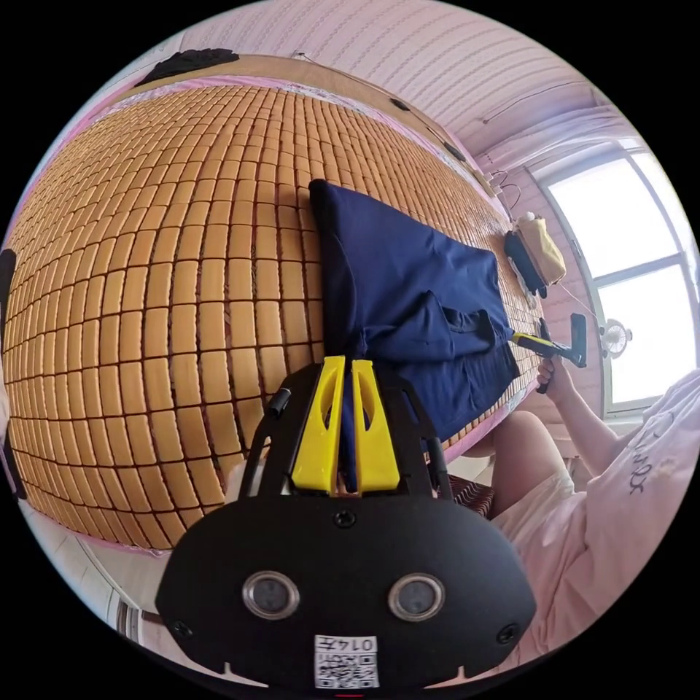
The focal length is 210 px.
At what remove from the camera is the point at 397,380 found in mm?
101

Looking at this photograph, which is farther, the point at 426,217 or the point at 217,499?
the point at 426,217

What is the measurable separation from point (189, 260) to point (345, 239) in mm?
133

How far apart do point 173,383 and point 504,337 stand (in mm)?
462

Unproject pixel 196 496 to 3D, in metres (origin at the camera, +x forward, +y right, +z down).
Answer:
(0.100, -0.111, 0.098)

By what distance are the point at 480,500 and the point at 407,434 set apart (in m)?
0.43

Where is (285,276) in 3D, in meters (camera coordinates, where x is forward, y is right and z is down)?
(0.159, -0.057, -0.068)

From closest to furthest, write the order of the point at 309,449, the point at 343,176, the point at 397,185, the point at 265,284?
the point at 309,449
the point at 265,284
the point at 343,176
the point at 397,185

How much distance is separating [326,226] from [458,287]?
216 mm

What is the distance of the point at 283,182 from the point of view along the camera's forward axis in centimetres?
17.0

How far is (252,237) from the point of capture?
14.8 cm

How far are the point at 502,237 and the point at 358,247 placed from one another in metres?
0.78

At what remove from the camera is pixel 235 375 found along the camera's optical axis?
0.13 metres

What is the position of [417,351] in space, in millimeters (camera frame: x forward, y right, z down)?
(200, 64, -7)

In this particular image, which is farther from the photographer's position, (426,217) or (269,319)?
(426,217)

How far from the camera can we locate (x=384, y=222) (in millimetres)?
210

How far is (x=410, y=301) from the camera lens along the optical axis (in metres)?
0.21

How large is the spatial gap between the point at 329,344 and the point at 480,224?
25.16 inches

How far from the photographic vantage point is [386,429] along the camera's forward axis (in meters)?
0.08

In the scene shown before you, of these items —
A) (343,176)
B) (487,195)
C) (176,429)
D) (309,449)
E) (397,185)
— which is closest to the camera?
(309,449)

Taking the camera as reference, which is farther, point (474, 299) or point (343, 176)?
point (474, 299)

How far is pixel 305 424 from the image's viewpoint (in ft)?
0.26

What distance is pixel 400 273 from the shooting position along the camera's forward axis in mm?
216
